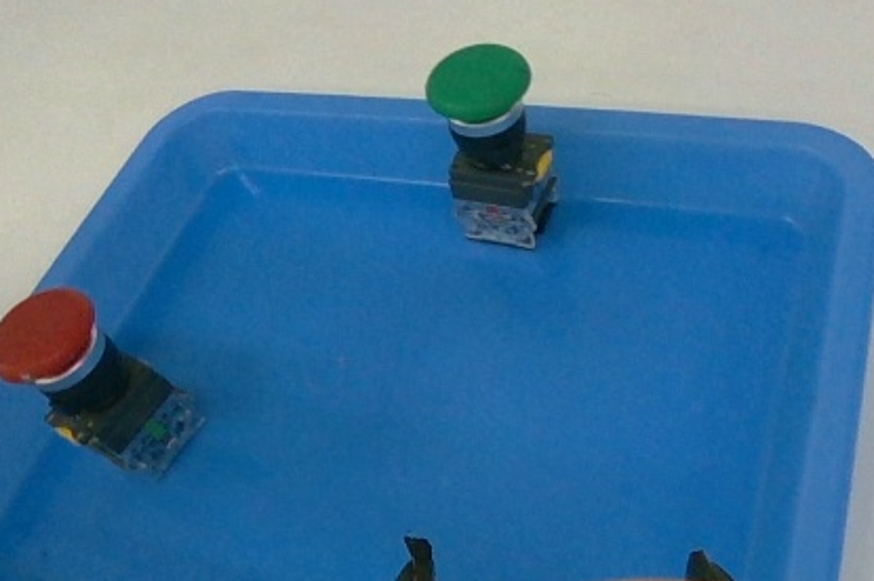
An instruction says 'move ___ from the red cap seen at (41, 337) to reach the green-capped button seen at (481, 78)' in the camera's view. Which word would make it wrong, right or left?
Answer:
Left
If the green-capped button seen at (481, 78) were shoved straight toward the red cap seen at (41, 337), which way would it slide in the camera's view, right or left?
Answer:
Left
Would a line sliding down from the top of the photo reach the red cap seen at (41, 337) before the green-capped button seen at (481, 78)?
Answer:
No
